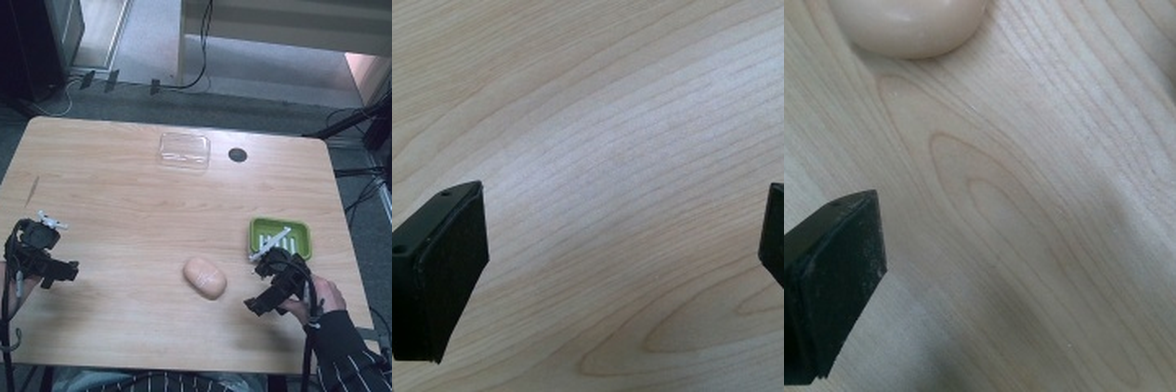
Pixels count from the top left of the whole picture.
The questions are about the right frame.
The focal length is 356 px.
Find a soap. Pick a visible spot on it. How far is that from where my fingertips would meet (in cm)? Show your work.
Where the fingertips would meet: at (1048, 216), depth ≈ 11.2 cm
Soap: at (907, 23), depth ≈ 11.1 cm
Ahead = object depth - fingertip depth = 11.1 - 11.2 = -0.1 cm
Right of the fingertips ≈ -4.4 cm
Down from the fingertips ≈ -6.1 cm
Total distance = √(ahead² + right² + down²) = √((-0.1)² + (-4.4)² + (-6.1)²) = 7.5 cm
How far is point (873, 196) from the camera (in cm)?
8.9
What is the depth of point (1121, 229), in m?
0.134
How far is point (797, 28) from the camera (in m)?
0.131
